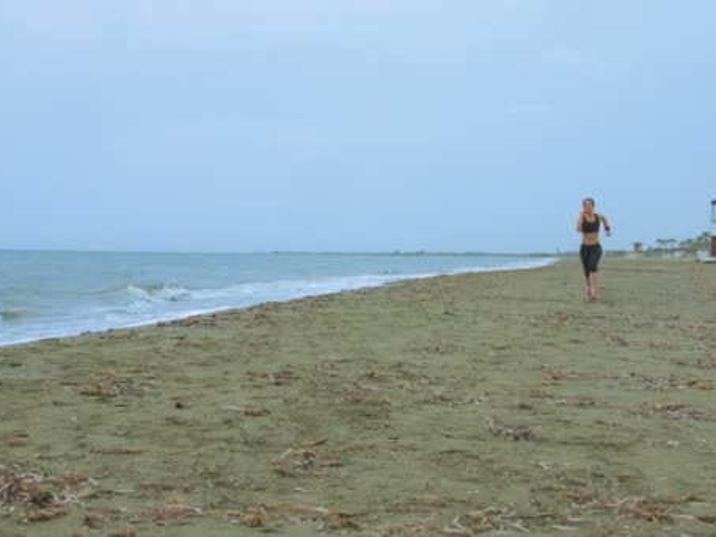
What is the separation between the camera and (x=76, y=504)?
2923 millimetres

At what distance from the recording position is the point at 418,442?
12.7 ft

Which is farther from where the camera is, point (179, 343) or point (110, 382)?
point (179, 343)

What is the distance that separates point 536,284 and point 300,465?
16672 millimetres

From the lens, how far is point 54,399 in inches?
192

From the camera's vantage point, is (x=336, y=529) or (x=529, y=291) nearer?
(x=336, y=529)

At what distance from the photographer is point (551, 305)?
40.8 ft

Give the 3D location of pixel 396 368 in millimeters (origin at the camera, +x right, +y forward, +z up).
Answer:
(311, 6142, -806)

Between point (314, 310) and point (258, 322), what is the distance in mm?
2118

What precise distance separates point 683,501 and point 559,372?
2889 mm

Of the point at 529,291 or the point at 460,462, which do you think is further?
the point at 529,291

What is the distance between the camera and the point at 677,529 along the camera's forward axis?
2.74 meters

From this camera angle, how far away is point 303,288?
25817mm

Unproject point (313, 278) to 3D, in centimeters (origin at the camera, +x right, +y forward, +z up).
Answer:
(-216, 3677, -50)

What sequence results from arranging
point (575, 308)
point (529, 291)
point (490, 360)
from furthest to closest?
1. point (529, 291)
2. point (575, 308)
3. point (490, 360)

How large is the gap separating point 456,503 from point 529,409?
1.74 meters

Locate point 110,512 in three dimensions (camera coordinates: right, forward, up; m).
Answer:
(-0.92, 2.85, -0.91)

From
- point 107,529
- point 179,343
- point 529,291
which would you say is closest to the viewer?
point 107,529

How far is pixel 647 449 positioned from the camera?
3755mm

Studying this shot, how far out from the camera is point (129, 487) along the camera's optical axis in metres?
3.14

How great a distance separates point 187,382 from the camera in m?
5.59

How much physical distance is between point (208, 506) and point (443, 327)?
6400mm

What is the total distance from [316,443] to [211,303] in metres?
14.0
